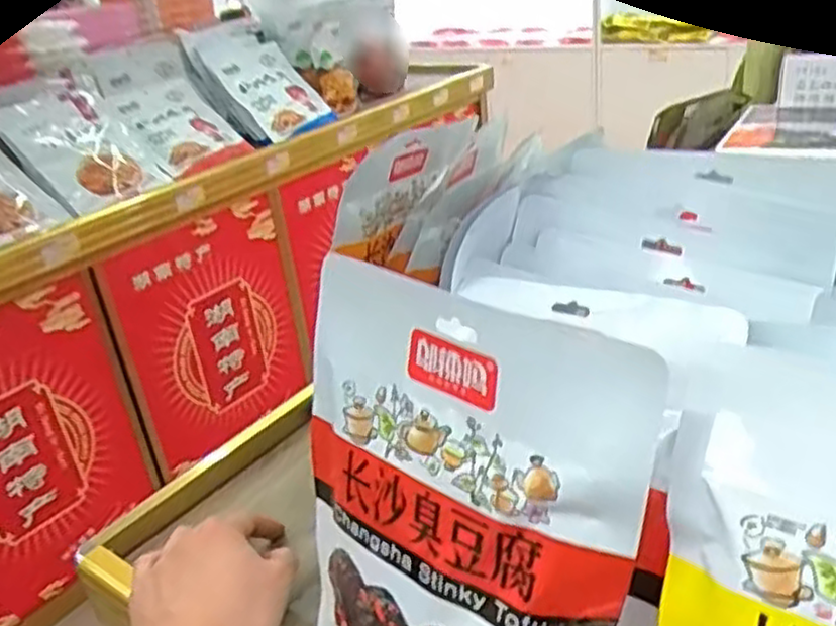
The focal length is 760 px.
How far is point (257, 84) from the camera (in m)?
1.603
